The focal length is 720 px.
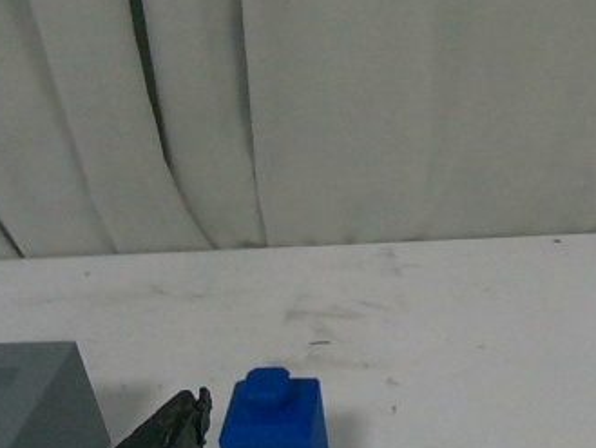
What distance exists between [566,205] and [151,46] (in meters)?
0.347

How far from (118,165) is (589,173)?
37.2 centimetres

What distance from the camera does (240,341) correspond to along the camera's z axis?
535 millimetres

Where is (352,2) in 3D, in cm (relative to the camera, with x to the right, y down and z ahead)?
(3.7, -14.9, 48.8)

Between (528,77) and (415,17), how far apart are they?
95 millimetres

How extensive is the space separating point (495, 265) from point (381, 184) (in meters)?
0.116

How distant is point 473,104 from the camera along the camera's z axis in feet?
1.733

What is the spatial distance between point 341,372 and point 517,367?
0.393 feet

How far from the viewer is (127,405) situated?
19.33 inches

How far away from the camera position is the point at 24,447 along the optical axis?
14.43 inches

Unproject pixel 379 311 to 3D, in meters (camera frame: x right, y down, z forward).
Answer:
(0.063, 0.066, 0.547)

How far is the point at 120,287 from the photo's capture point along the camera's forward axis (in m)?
0.617

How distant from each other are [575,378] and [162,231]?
1.167 ft

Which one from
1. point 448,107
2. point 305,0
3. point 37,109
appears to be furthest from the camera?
point 37,109

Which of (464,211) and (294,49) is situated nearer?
(294,49)

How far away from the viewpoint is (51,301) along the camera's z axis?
1.999ft

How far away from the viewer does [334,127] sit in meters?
0.548

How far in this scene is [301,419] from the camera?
1.160 feet

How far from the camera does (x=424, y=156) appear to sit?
560 millimetres

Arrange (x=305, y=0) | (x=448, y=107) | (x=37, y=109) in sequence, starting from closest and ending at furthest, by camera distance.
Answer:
(x=305, y=0)
(x=448, y=107)
(x=37, y=109)

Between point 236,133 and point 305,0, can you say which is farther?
point 236,133

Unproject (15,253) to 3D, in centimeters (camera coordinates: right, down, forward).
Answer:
(-24.3, 2.6, 67.3)
